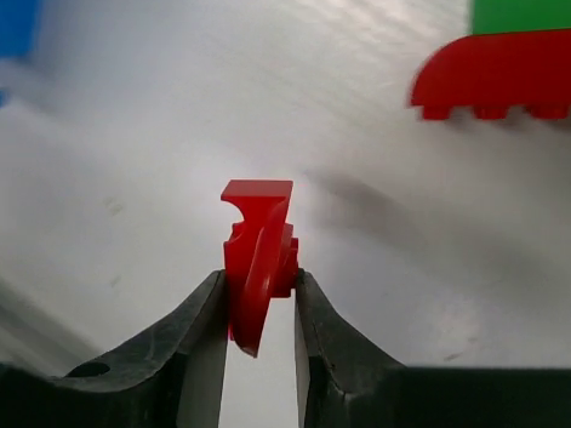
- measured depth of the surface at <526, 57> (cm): 13.0
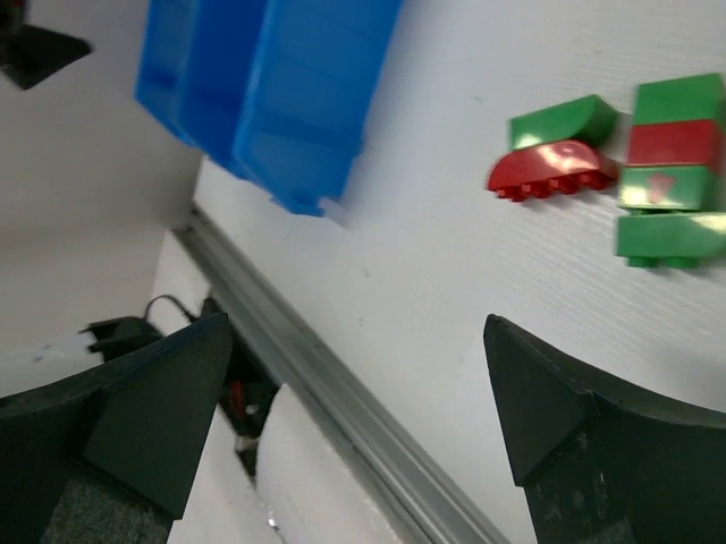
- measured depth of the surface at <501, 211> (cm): 28.7
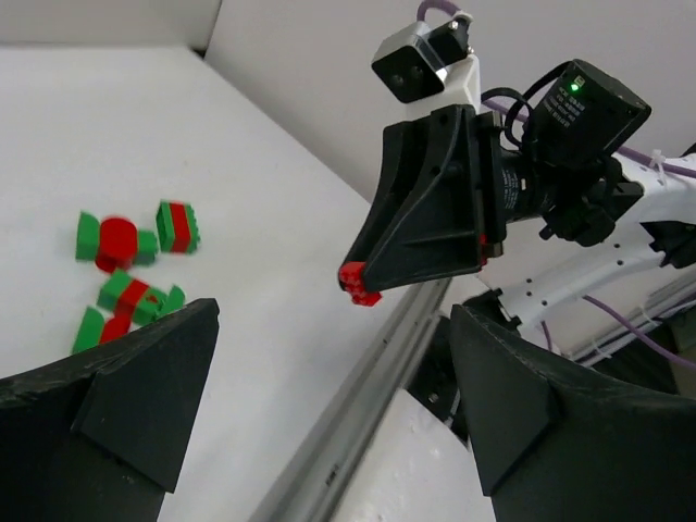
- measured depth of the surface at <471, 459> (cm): 57.4
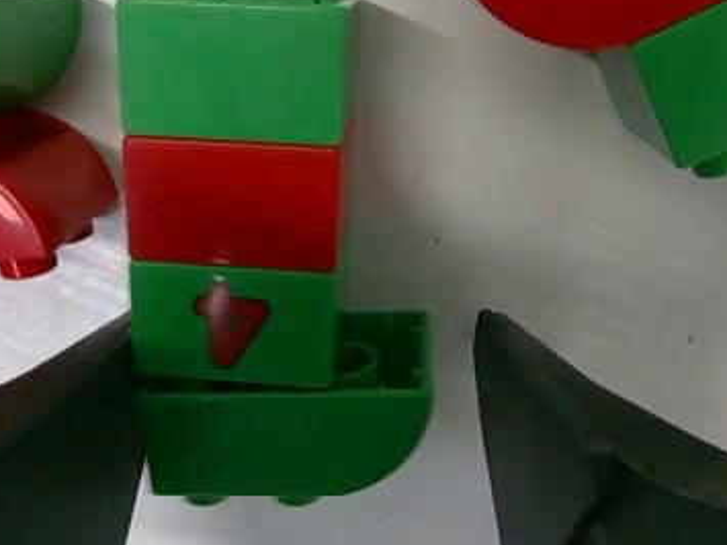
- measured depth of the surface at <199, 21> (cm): 10.4
